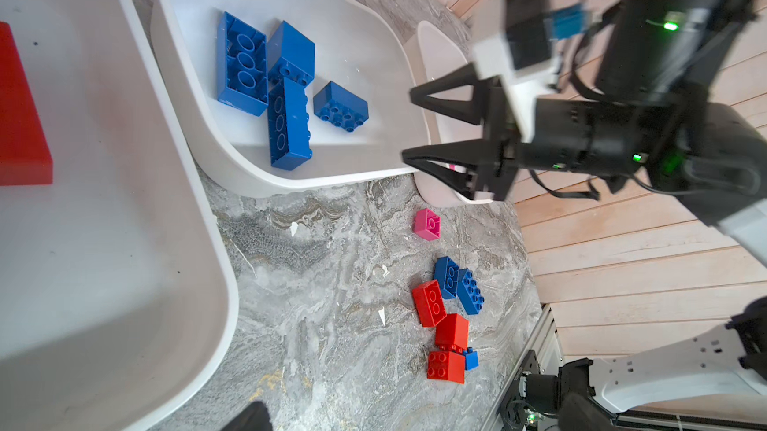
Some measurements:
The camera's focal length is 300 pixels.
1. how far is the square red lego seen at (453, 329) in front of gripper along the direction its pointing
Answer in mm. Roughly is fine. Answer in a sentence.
The gripper's remaining advance to be level with the square red lego seen at (453, 329) is 241 millimetres.
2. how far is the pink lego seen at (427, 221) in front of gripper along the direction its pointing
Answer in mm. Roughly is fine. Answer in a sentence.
The gripper's remaining advance to be level with the pink lego seen at (427, 221) is 315 millimetres.
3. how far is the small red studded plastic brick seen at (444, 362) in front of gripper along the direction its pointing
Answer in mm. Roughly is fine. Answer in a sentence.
The gripper's remaining advance to be level with the small red studded plastic brick seen at (444, 362) is 205 millimetres.
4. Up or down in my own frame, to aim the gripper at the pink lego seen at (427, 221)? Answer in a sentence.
For pointing at the pink lego seen at (427, 221), the required vertical shift in the tool frame is down.
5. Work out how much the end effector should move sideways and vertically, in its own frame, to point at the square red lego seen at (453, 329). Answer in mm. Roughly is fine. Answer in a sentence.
To line the gripper up with the square red lego seen at (453, 329) in its own frame, it should move 57 millimetres right and 181 millimetres down.
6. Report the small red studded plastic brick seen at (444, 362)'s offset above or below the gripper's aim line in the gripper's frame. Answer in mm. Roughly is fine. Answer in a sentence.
In the end effector's frame, the vertical correction needed to align with the small red studded plastic brick seen at (444, 362) is 198 millimetres down.
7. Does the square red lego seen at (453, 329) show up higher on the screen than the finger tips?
Yes.
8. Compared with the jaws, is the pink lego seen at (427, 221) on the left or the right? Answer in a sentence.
To grasp the pink lego seen at (427, 221), the jaws have to slide right.
